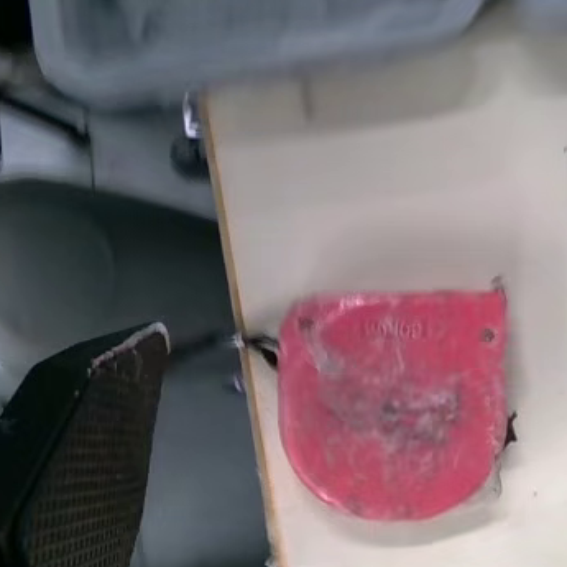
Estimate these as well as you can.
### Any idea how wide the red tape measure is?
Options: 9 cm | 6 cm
6 cm

